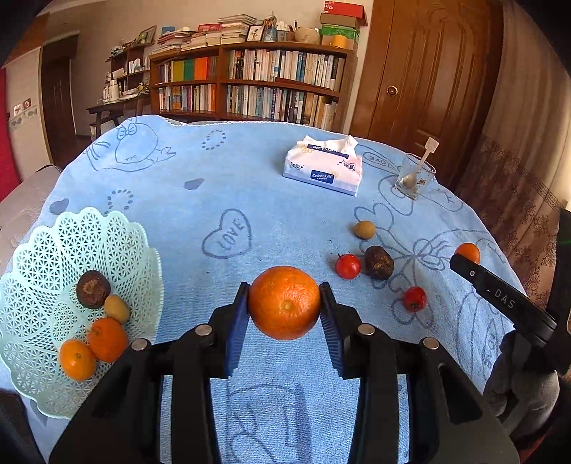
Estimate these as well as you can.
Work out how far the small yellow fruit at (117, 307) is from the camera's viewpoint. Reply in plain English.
The picture puts the small yellow fruit at (117, 307) at a depth of 145 millimetres.
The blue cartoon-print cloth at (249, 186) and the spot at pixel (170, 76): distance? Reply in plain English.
The distance separating the blue cartoon-print cloth at (249, 186) and the spot at pixel (170, 76) is roughly 1838 millimetres.
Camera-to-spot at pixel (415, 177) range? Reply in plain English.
The spot at pixel (415, 177) lies at roughly 361 millimetres from the camera.
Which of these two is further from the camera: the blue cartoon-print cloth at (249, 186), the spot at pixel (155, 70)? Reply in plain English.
For the blue cartoon-print cloth at (249, 186) versus the spot at pixel (155, 70), the deeper object is the spot at pixel (155, 70).
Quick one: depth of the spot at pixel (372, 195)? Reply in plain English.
Measured from the camera, the spot at pixel (372, 195) is 359 millimetres away.
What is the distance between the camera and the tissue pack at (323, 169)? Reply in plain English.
The z-distance from the camera to the tissue pack at (323, 169) is 335 millimetres.
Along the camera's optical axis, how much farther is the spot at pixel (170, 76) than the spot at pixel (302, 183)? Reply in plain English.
The range offset of the spot at pixel (170, 76) beyond the spot at pixel (302, 183) is 968 millimetres.
